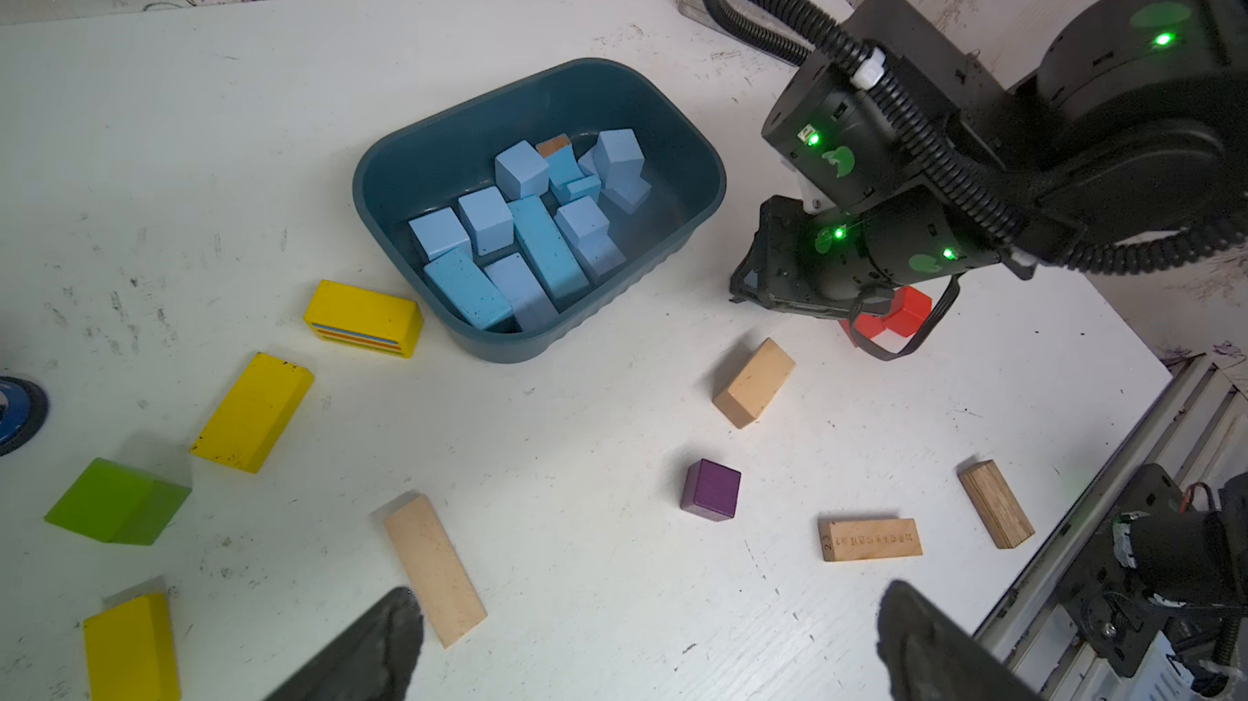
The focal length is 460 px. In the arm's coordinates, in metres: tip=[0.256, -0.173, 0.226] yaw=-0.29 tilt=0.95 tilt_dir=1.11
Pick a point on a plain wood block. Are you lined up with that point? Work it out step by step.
Plain wood block: at (442, 587)
Where the gripper would land if it went straight down: (569, 597)
Gap right in the image ≈ -0.071 m
Gap up in the image ≈ 0.005 m
Image right, in the arm's axes = (cos(yaw), sin(yaw)) = (cos(-0.29), sin(-0.29)) = (0.958, -0.286)
Image up, in the arm's axes = (-sin(yaw), cos(yaw)) = (0.286, 0.958)
Move = gap right · image right + gap up · image up = -0.071 · (0.958, -0.286) + 0.005 · (0.286, 0.958) = (-0.067, 0.025) m
Target = tip + move = (0.256, -0.173) + (-0.067, 0.025) = (0.189, -0.148) m
Length of the move = √((-0.067)² + 0.025²) = 0.072 m
Lined up (within 0.02 m)? 0.072 ≥ 0.02, so no
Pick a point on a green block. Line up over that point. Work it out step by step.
Green block: at (117, 504)
Where the gripper would land if it went straight down: (569, 597)
Gap right in the image ≈ -0.221 m
Gap up in the image ≈ 0.038 m
Image right, in the arm's axes = (cos(yaw), sin(yaw)) = (cos(-0.29), sin(-0.29)) = (0.958, -0.286)
Image up, in the arm's axes = (-sin(yaw), cos(yaw)) = (0.286, 0.958)
Move = gap right · image right + gap up · image up = -0.221 · (0.958, -0.286) + 0.038 · (0.286, 0.958) = (-0.201, 0.100) m
Target = tip + move = (0.256, -0.173) + (-0.201, 0.100) = (0.055, -0.073) m
Length of the move = √((-0.201)² + 0.100²) = 0.225 m
Lined up before the move (within 0.02 m)? 0.225 ≥ 0.02, so no
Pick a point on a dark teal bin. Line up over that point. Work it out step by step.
Dark teal bin: at (429, 164)
Where the gripper would land if it went straight down: (569, 597)
Gap right in the image ≈ -0.124 m
Gap up in the image ≈ 0.261 m
Image right, in the arm's axes = (cos(yaw), sin(yaw)) = (cos(-0.29), sin(-0.29)) = (0.958, -0.286)
Image up, in the arm's axes = (-sin(yaw), cos(yaw)) = (0.286, 0.958)
Move = gap right · image right + gap up · image up = -0.124 · (0.958, -0.286) + 0.261 · (0.286, 0.958) = (-0.044, 0.286) m
Target = tip + move = (0.256, -0.173) + (-0.044, 0.286) = (0.212, 0.113) m
Length of the move = √((-0.044)² + 0.286²) = 0.289 m
Lined up before the move (within 0.02 m)? 0.289 ≥ 0.02, so no
